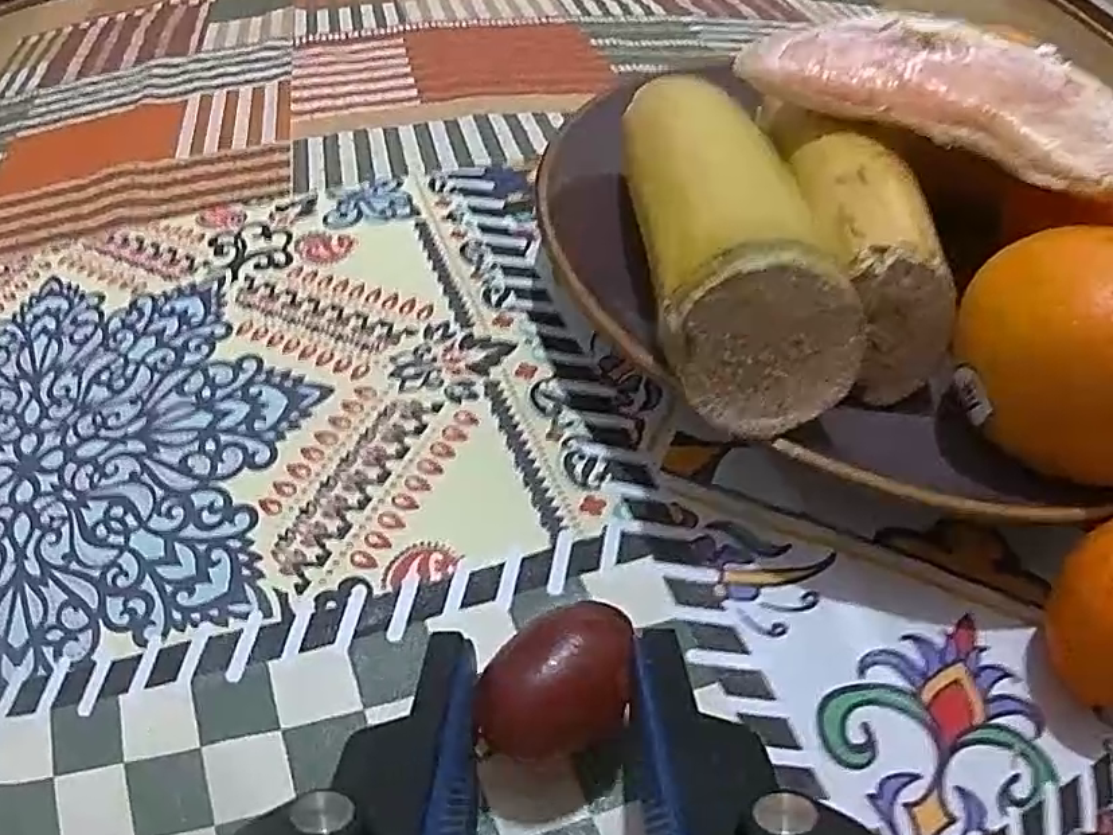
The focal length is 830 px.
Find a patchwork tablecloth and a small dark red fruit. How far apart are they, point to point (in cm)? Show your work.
Patchwork tablecloth: pixel (46, 455), depth ≈ 16.7 cm
Small dark red fruit: pixel (553, 699), depth ≈ 11.6 cm
Gap across the image ≈ 12.4 cm
Depth gap = 16.7 − 11.6 = 5.1 cm
Distance = √(gap across the image² + depth gap²) = √(12.4² + 5.1²) = 13.4 cm
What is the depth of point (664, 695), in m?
0.102
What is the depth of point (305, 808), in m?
0.076
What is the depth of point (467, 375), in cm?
18.8
